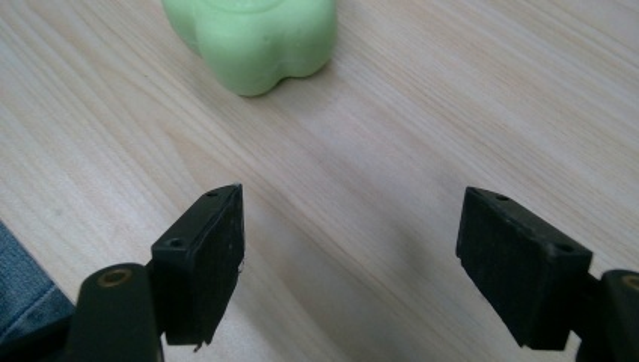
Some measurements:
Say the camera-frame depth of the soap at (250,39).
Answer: 108 millimeters.
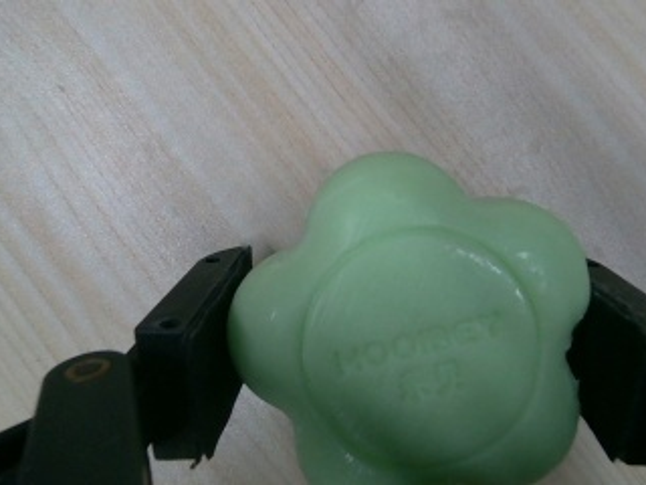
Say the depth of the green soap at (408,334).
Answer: 61 millimeters.
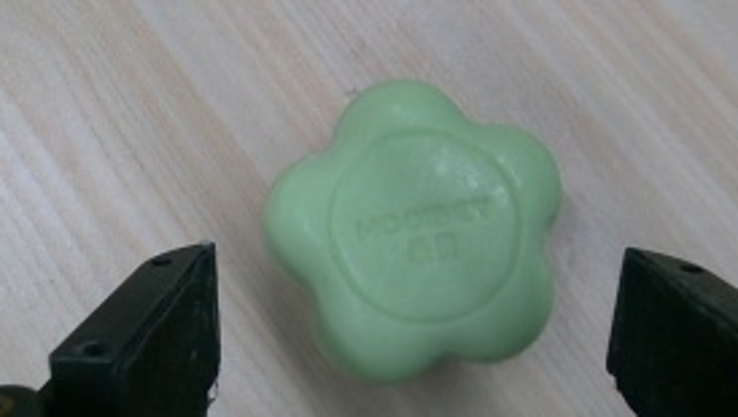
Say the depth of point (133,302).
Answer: 75 millimeters.
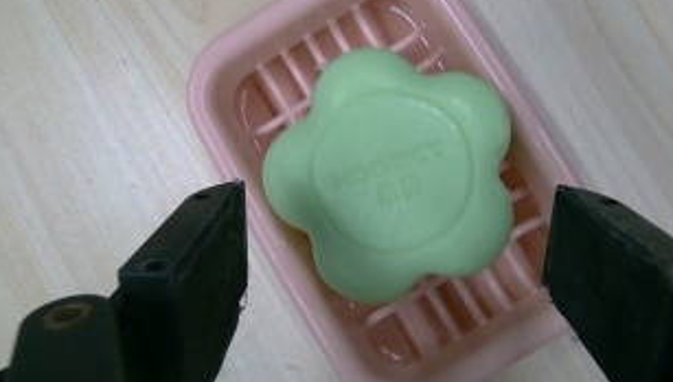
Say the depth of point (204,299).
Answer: 77 millimeters.
